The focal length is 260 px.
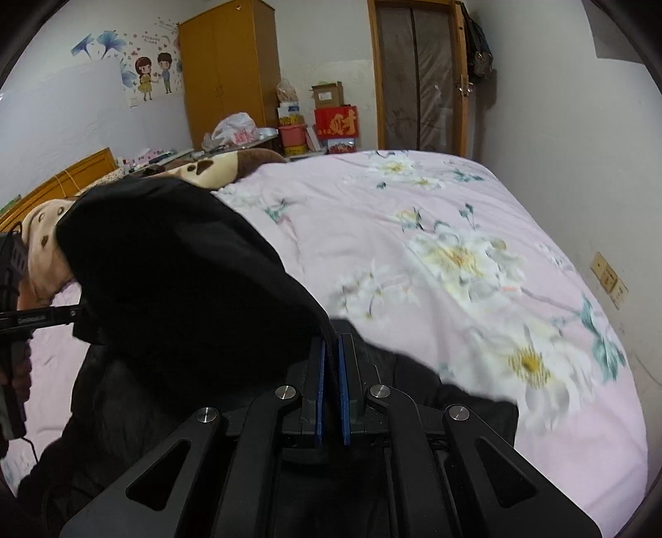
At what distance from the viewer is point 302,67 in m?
1.817

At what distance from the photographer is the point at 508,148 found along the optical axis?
4.331 feet

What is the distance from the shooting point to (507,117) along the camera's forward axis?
1233 mm

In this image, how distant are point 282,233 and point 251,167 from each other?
57.1cm

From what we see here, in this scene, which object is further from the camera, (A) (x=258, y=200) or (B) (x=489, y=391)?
(A) (x=258, y=200)

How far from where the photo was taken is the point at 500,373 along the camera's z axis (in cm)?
19.4

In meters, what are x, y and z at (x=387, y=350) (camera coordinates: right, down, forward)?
(0.057, 0.071, 0.238)

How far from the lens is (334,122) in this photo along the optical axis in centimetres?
204.6

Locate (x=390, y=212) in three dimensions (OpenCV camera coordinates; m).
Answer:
(0.129, -0.136, 0.510)

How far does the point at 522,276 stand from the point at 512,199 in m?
0.324

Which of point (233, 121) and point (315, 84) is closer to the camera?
point (233, 121)

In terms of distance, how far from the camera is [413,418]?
61 millimetres

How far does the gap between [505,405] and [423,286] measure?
0.187 metres

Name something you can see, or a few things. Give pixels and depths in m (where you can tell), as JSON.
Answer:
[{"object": "black garment", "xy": [178, 269]}, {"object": "door", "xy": [418, 79], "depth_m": 1.908}, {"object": "white wall", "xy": [579, 166]}, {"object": "wooden wardrobe", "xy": [228, 70], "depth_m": 1.495}]

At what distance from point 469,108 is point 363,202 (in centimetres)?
224.9

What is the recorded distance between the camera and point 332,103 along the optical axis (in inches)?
76.80

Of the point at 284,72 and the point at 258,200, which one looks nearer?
the point at 258,200

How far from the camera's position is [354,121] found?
2.021 metres
